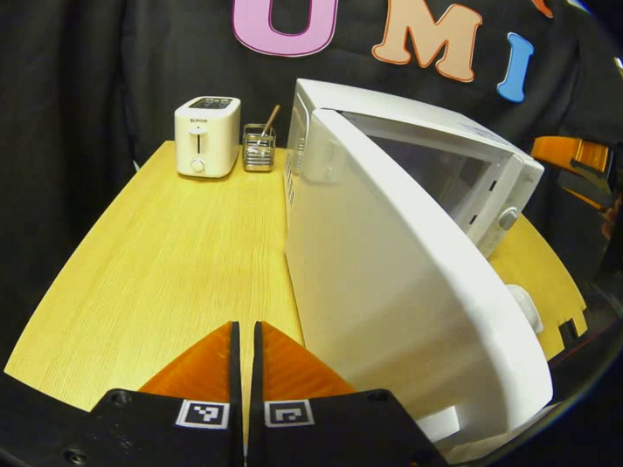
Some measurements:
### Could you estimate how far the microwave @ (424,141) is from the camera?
31.6cm

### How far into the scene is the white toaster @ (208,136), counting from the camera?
47.8cm

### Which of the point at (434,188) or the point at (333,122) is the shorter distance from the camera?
the point at (333,122)

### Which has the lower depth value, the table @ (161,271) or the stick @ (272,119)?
the table

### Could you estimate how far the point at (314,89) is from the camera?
37.2cm

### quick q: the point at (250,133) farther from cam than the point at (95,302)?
yes

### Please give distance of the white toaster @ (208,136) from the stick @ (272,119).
21.9cm

